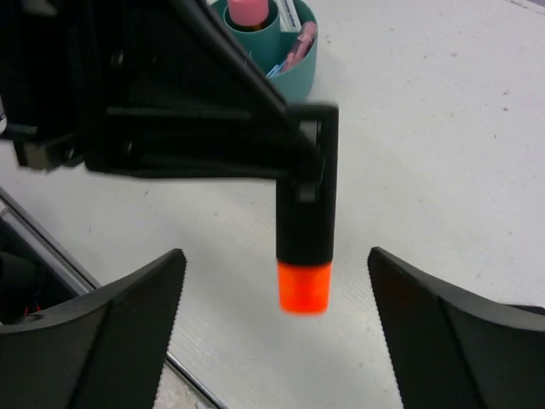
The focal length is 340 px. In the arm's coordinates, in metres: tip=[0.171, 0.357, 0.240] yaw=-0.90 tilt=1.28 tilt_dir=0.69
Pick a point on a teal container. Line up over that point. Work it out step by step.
Teal container: pixel (294, 84)
Where the gripper would land: (278, 257)
Error right in the picture ≈ 0.006 m
Error up in the picture ≈ 0.241 m
Picture right, in the arm's axes = (cos(yaw), sin(yaw)) = (cos(-0.90), sin(-0.90)) = (0.622, -0.783)
Picture up, in the arm's axes = (-sin(yaw), cos(yaw)) = (0.783, 0.622)
Move = error right · picture right + error up · picture up = 0.006 · (0.622, -0.783) + 0.241 · (0.783, 0.622) = (0.192, 0.145) m
Target = tip + move = (0.171, 0.357) + (0.192, 0.145) = (0.363, 0.502) m
Distance to move = √(0.192² + 0.145²) = 0.241 m
Already lined up (within 0.02 m)? 0.241 ≥ 0.02, so no
